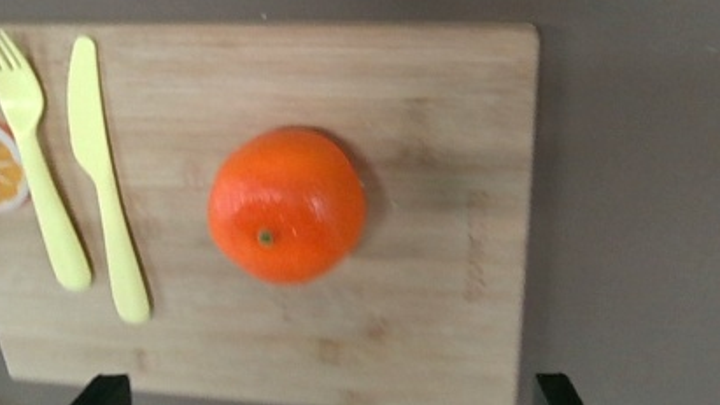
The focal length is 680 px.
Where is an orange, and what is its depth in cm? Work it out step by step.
Position in the image: (288, 204)
Opposite edges: (232, 260), (342, 150)
Size in pixels = √((342 − 232)² + (260 − 150)²) = 156 px
True size ≈ 7.4 cm
Distance = focal length × true size ÷ size in pixels = 680 × 7.4 ÷ 156 = 32.3 cm
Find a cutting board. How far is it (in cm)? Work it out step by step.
Position in the image: (409, 330)
Opposite edges: (63, 193), (527, 224)
Size in pixels = √((527 − 63)² + (224 − 193)²) = 465 px
True size ≈ 25.9 cm
Distance = focal length × true size ÷ size in pixels = 680 × 25.9 ÷ 465 = 37.9 cm
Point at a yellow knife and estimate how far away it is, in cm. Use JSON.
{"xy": [84, 90], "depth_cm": 35.8}
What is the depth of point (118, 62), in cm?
35.2
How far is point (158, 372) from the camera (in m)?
0.43
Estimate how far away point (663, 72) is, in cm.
33.0
